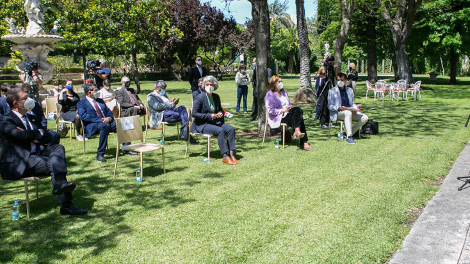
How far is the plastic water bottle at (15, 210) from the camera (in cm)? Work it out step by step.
Opposite edges: (16, 200), (15, 220)
Actual size ≈ 23.1 cm
Size in the image = √((16 - 15)² + (220 - 200)²) = 20 px
Focal length ≈ 390 px
Depth = focal length × actual size / size in the image = 390 × 23.1 / 20 = 450.4 cm
